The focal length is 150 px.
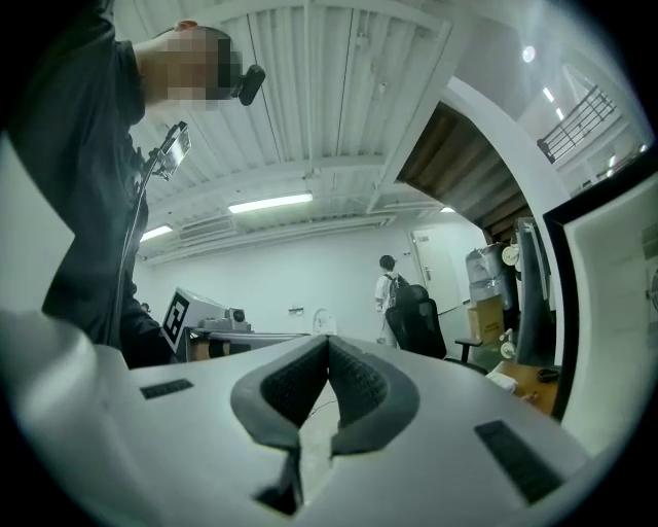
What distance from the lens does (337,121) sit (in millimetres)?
1431

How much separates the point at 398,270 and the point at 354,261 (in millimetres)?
1059

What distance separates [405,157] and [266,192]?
218.6cm

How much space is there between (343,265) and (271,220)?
1.862m

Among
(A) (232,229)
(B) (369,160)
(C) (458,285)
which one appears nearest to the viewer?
(B) (369,160)

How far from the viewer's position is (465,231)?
3795 millimetres

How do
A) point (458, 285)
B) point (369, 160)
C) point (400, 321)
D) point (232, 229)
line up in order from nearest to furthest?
point (400, 321), point (369, 160), point (232, 229), point (458, 285)

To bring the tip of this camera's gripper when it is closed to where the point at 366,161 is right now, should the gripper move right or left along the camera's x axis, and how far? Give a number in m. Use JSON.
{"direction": "right", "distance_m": 0.548}

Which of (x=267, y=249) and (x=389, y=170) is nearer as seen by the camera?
(x=389, y=170)

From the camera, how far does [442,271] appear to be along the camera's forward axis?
3431mm

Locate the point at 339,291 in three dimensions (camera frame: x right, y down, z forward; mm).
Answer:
(249, 600, 3233)

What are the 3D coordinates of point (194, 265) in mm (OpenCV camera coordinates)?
(-3326, 44, 3206)

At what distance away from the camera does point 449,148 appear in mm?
1469

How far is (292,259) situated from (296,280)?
18.35 inches

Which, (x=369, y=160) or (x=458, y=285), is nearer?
(x=369, y=160)

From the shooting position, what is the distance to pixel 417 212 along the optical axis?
3577 mm

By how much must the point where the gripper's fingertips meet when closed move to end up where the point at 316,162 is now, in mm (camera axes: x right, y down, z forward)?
(-152, -1425, 1790)

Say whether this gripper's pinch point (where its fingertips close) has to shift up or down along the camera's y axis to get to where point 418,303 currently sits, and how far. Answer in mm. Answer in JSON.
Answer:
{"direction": "down", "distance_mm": 320}

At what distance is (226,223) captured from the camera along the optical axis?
2709 mm

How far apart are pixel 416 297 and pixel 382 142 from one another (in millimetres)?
2034

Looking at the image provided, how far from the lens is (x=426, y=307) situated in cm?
130.0

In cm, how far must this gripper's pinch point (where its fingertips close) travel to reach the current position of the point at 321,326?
299.5

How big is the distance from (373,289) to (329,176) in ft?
7.824

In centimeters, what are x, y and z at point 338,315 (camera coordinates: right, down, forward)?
(22.3, 107.5, 311.1)

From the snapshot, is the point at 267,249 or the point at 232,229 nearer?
the point at 232,229

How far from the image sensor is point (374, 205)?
2854 mm

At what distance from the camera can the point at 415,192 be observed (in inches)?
106.33
